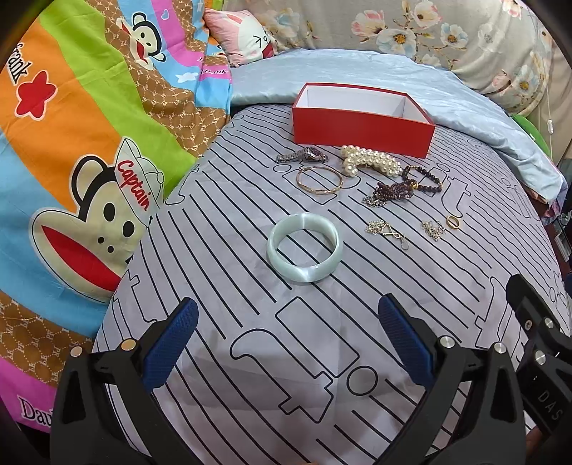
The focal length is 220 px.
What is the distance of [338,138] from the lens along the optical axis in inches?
12.61

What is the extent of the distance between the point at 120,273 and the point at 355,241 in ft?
0.976

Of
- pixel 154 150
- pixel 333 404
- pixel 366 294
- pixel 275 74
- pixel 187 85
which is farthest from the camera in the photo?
pixel 275 74

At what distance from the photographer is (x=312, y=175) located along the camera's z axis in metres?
0.289

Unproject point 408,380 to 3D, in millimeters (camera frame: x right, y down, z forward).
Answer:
(101, 121, 129)

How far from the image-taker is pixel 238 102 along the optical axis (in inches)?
18.36

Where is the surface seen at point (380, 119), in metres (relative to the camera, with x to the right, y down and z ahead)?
(0.139, -0.167, 0.274)

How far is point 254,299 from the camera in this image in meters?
0.191

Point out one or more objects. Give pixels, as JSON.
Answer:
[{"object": "colourful monkey-print quilt", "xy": [72, 118]}]

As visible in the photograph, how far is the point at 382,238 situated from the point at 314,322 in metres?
0.115

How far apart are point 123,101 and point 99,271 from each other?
11.06 inches

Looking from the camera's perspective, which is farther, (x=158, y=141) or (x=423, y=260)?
(x=158, y=141)

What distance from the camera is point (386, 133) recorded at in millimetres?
290

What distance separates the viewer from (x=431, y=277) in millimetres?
185

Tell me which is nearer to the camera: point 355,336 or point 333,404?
point 333,404

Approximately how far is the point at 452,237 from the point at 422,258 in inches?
2.38

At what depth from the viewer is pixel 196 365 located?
15.2cm

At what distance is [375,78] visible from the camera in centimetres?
53.2
